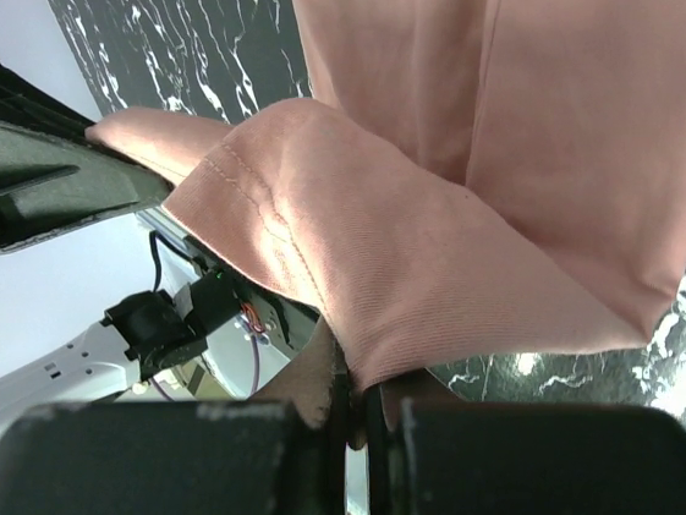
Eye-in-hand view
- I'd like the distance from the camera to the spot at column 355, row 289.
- 10.6 centimeters
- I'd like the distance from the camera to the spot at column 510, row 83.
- 17.4 centimeters
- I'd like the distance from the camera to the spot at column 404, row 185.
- 13.6 centimeters
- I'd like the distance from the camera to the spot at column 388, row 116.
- 23.7 centimeters
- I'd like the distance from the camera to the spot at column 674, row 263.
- 17.3 centimeters
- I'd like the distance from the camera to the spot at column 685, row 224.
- 16.1 centimeters
